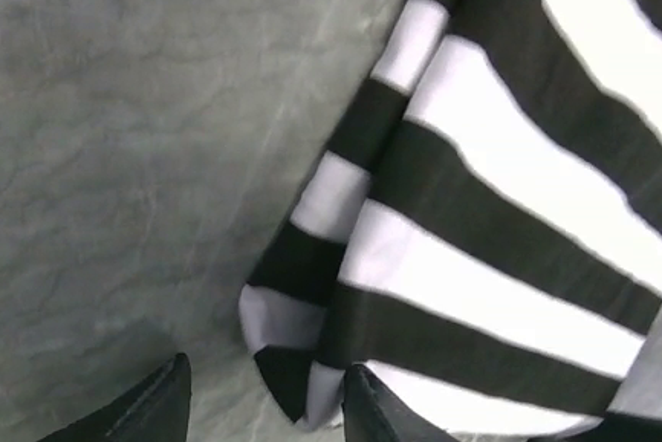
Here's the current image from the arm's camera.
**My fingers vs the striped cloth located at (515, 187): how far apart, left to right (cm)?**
Right 7 cm.

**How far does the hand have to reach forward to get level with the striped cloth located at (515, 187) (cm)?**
~5 cm.

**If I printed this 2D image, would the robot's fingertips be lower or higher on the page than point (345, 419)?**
Higher.

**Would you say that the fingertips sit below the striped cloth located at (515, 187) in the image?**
Yes.

